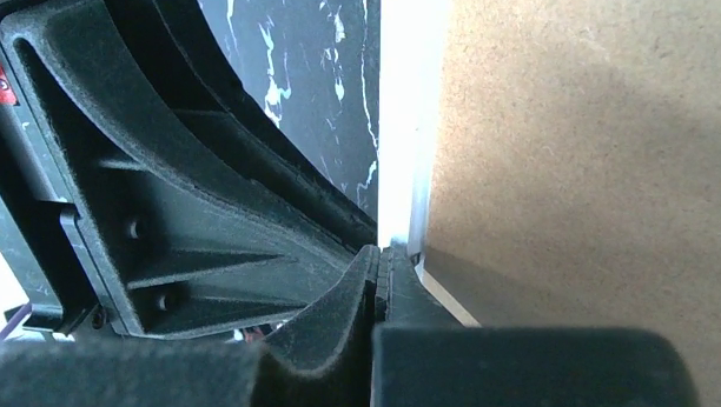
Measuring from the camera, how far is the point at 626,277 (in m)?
0.091

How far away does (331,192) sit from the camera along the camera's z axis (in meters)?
0.165

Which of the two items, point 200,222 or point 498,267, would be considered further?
point 200,222

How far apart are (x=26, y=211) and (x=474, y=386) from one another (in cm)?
14.3

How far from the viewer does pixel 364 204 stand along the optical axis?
197mm

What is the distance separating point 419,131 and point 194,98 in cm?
6.9

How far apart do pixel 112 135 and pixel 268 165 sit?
0.144 feet

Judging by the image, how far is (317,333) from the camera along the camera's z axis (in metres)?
0.082

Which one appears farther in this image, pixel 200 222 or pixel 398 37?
pixel 200 222

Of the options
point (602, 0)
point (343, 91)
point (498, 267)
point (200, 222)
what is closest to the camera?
point (602, 0)

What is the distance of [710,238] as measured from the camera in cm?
7.5

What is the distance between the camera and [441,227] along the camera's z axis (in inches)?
5.33

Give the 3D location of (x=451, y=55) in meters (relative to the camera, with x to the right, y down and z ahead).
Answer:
(0.020, -0.032, 0.109)

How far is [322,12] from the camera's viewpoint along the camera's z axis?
0.169 m

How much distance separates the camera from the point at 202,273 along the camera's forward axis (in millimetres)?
152

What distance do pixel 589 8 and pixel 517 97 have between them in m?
0.023

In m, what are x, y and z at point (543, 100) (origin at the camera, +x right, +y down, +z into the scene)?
(0.035, -0.020, 0.093)

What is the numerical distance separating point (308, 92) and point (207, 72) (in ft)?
0.179

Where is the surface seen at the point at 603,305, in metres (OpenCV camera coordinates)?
(0.049, 0.021, 0.099)

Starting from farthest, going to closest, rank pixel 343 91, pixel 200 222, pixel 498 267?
pixel 343 91 → pixel 200 222 → pixel 498 267

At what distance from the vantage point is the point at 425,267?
0.150 metres

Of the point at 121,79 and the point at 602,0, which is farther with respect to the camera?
the point at 121,79
